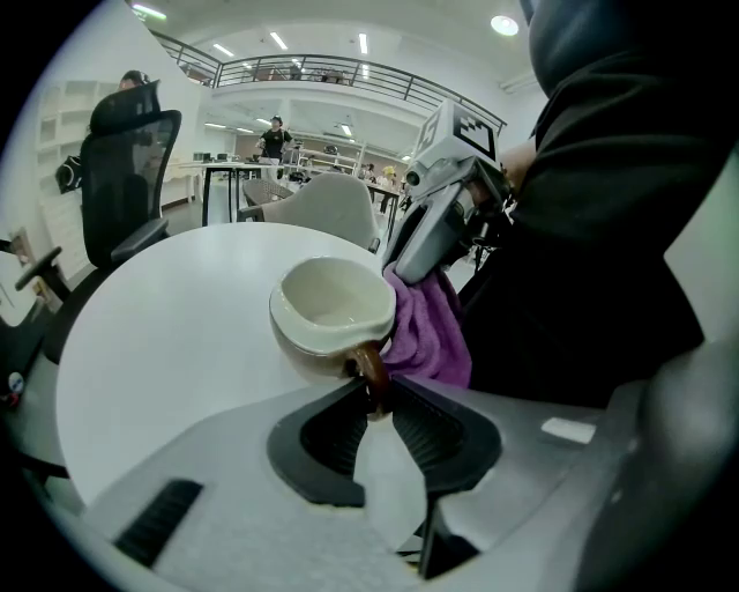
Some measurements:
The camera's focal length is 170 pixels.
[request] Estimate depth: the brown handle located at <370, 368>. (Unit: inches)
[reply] I'd say 3.8 in.
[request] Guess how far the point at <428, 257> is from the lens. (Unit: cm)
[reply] Approximately 14.3 cm.
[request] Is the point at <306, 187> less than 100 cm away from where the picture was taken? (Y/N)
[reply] Y
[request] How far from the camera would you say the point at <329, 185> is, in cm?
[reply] The camera is 65.4 cm from the point at <329, 185>.
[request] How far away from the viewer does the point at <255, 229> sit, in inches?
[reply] About 12.0 in.
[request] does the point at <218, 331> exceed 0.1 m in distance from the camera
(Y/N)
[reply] Y
